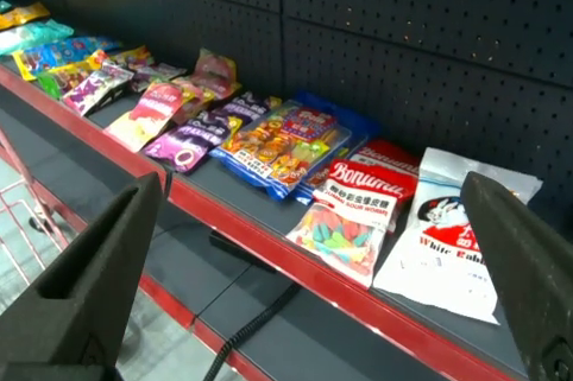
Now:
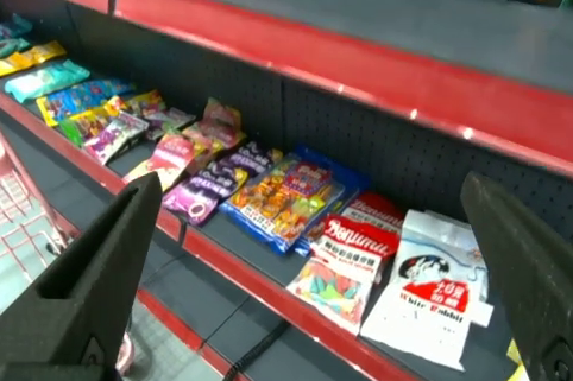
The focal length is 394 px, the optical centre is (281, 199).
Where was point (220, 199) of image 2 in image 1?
[211, 147]
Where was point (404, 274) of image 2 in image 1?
[424, 217]
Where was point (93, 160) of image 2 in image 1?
[72, 113]
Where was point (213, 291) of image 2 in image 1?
[206, 264]
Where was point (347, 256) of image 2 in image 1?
[356, 200]
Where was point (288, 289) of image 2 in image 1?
[287, 237]
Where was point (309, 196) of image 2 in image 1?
[311, 140]
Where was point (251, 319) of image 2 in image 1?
[247, 293]
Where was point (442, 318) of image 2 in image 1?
[471, 264]
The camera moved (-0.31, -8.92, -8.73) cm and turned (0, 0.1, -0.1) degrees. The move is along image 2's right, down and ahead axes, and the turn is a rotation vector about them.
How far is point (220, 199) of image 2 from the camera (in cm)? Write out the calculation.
In image 1: (211, 147)
Lens distortion: small
With the camera's turn undone = (211, 147) rotated by (0, -0.1, 0.1) degrees = (210, 147)
Parallax in y = 147 - 199 = -52 px
Pixels from centre = 147 - 199 = -52 px
Depth = (focal length · move down - pixels from centre · move ahead) / parallax = (394 · (-8.92) - (-52) · (-8.73)) / (-52) = (-3514.48 - 453.96) / (-52) = -3968.44 / (-52) = 76.3 cm
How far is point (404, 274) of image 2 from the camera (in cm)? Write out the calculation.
In image 1: (424, 217)
Lens distortion: small
With the camera's turn undone = (424, 217) rotated by (0, -0.1, 0.1) degrees = (423, 217)
Parallax in y = 217 - 274 = -57 px
Pixels from centre = 217 - 199 = 18 px
Depth = (focal length · move down - pixels from centre · move ahead) / parallax = (394 · (-8.92) - 18 · (-8.73)) / (-57) = (-3514.48 - (-157.14)) / (-57) = -3357.34 / (-57) = 58.9 cm
